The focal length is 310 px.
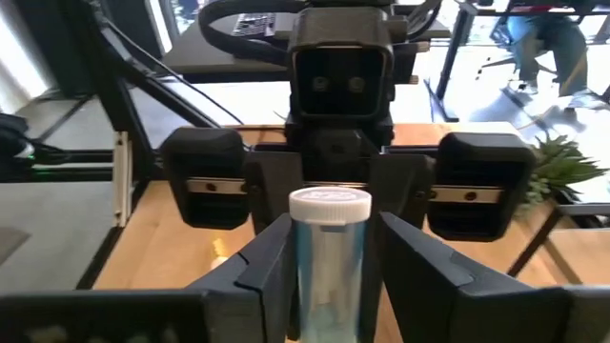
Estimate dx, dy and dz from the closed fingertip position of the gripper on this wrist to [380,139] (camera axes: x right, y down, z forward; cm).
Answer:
(2.7, -3.6, 5.9)

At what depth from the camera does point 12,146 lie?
1.755 ft

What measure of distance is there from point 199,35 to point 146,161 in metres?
0.608

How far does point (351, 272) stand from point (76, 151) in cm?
69.2

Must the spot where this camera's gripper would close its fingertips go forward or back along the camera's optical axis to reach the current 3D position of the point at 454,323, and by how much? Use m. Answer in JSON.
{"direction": "back", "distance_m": 0.050}

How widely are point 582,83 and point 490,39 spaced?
36.76 inches

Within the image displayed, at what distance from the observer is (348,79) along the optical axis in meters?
0.151

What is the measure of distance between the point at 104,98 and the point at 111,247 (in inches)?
8.71

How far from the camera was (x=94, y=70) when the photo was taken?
42.7 centimetres

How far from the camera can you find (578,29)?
2.329 m

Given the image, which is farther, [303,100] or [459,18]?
[459,18]

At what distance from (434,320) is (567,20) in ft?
10.369

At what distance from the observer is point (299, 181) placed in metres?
0.146

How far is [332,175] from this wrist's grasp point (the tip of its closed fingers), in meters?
0.053

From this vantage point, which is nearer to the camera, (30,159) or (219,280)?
(219,280)

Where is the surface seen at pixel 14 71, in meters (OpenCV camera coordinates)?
(-2.324, -0.783, 2.397)

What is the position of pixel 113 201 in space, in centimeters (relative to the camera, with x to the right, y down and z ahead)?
(-31.6, 4.7, 49.0)

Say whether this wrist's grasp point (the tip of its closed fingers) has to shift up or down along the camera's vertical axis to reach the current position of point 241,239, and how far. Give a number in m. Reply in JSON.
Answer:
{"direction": "down", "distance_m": 0.084}

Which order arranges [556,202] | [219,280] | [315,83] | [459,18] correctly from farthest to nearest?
1. [459,18]
2. [556,202]
3. [315,83]
4. [219,280]

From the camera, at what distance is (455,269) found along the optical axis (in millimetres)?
66

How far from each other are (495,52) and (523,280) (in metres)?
3.480

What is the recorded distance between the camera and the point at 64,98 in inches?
102.47

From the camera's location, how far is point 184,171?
162mm

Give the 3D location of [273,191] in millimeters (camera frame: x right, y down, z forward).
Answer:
(-18, 9, 146)

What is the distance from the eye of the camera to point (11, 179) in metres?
0.551

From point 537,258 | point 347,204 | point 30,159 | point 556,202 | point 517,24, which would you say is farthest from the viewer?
point 517,24
